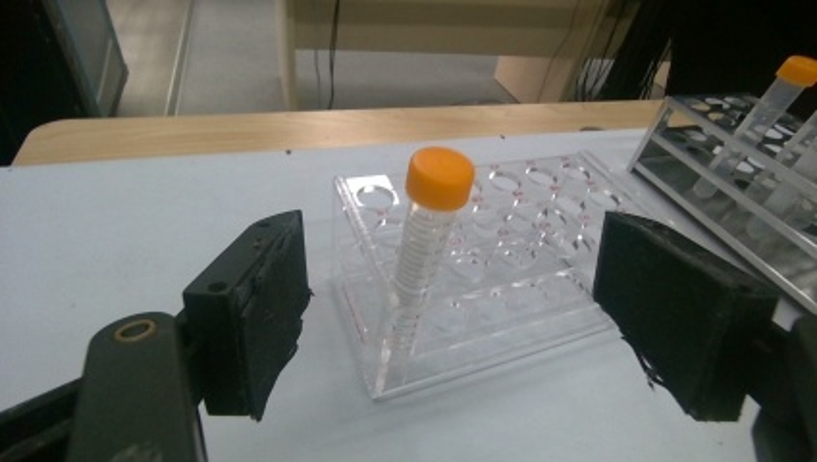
Operator: is the orange cap seen at x=440, y=168 thinner than 0.8 cm across
A: No B: Yes
Robot: A: No
Operator: Give me the range from the camera to the orange cap seen at x=440, y=168.
A: 61.7 cm B: 12.8 cm C: 28.1 cm
Robot: B: 12.8 cm
